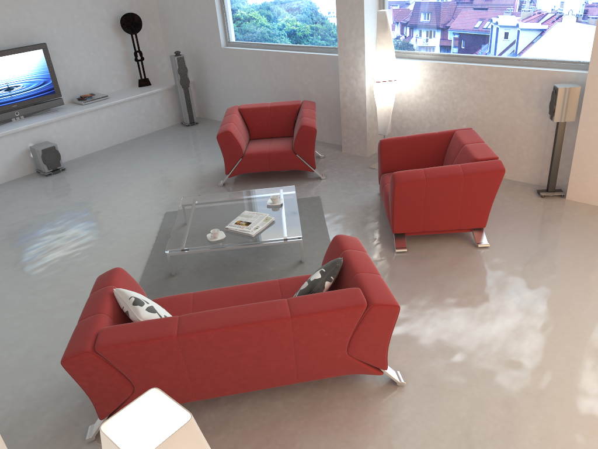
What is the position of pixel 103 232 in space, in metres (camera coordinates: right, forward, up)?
(-2.03, 5.38, -0.09)

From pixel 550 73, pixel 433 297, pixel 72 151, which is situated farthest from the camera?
pixel 72 151

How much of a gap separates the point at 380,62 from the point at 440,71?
687 millimetres

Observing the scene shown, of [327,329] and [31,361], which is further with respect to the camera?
[31,361]

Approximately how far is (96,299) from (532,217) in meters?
3.93

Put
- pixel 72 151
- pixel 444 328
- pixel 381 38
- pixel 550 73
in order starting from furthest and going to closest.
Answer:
pixel 72 151 → pixel 381 38 → pixel 550 73 → pixel 444 328

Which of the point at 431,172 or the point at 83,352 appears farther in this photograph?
the point at 431,172

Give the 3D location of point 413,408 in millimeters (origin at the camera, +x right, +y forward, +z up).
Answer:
(669, 3034, -1079)

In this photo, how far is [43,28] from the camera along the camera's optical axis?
7365 mm

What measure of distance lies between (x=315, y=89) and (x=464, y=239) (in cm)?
333

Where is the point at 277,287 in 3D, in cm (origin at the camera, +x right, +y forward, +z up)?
(-15, 355, -43)

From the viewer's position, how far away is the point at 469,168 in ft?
14.2

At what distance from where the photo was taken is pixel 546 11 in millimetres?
4939

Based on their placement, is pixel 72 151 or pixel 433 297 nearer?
pixel 433 297

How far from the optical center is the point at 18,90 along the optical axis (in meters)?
7.11

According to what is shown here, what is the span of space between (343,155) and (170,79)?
3.83 m

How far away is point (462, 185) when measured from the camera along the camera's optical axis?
4324 millimetres

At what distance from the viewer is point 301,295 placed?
3.01 metres

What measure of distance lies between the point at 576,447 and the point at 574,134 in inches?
133

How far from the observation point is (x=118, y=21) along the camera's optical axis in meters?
8.17

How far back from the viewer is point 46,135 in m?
7.19

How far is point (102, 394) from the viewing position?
111 inches

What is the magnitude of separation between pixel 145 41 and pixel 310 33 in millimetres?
3246
